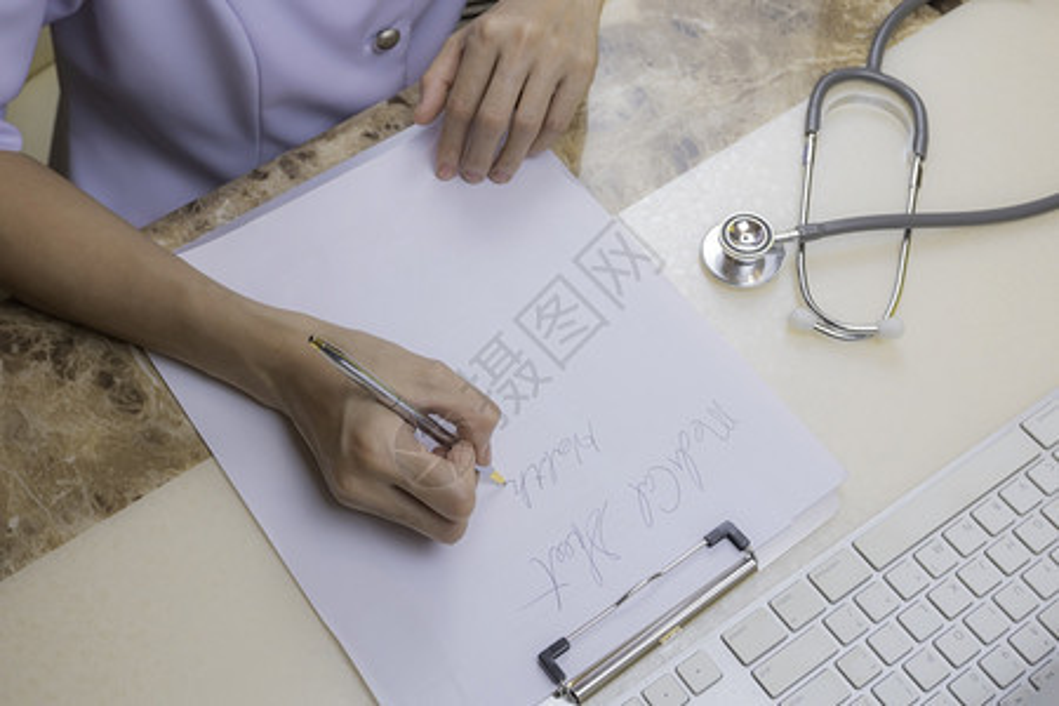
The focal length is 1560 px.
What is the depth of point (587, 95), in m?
0.91
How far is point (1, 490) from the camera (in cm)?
77.6
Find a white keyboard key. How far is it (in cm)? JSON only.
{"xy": [944, 497], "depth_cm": 78.3}
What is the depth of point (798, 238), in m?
0.84
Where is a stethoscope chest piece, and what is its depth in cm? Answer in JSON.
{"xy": [742, 250], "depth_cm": 83.1}
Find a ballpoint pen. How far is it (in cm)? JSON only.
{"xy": [391, 401], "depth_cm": 75.3}
